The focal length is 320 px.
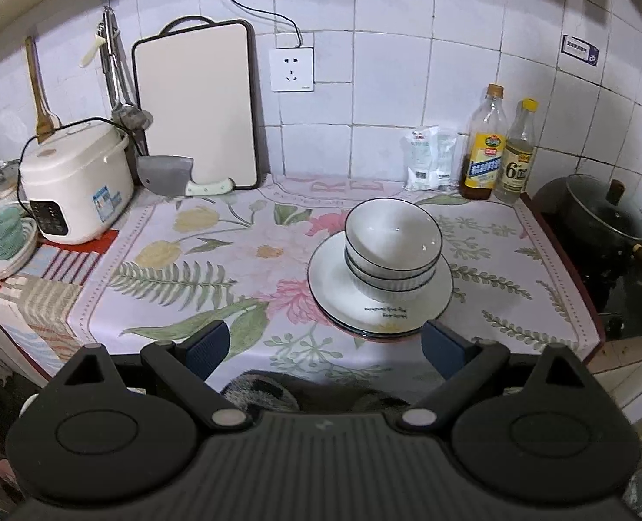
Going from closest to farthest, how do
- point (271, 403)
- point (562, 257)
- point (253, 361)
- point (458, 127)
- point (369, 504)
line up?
point (369, 504) < point (271, 403) < point (253, 361) < point (562, 257) < point (458, 127)

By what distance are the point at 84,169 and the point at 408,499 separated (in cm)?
67.7

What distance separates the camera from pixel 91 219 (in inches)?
21.15

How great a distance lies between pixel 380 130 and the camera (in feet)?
2.096

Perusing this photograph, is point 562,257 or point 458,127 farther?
point 458,127

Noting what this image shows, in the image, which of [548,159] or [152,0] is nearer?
[152,0]

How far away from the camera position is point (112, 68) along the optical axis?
50.6 cm

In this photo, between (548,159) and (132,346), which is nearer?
(132,346)

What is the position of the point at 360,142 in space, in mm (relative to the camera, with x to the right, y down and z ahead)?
(86, -255, 664)

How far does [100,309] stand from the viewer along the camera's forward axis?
454mm

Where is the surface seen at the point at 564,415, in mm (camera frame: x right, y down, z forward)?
(53, 35, 49)

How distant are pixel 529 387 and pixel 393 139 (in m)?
0.665

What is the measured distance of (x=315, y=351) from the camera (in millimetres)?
413

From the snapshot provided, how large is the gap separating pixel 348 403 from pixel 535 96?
720mm

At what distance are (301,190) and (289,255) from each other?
199 millimetres

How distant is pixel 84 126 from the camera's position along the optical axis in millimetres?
526

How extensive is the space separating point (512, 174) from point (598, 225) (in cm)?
23.1

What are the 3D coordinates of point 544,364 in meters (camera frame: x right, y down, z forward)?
(0.063, 0.030, 0.072)

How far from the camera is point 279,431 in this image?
0.057 metres

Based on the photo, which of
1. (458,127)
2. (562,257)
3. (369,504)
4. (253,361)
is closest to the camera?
(369,504)

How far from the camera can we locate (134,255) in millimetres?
544

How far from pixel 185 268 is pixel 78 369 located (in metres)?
0.480

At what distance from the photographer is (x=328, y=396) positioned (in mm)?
456
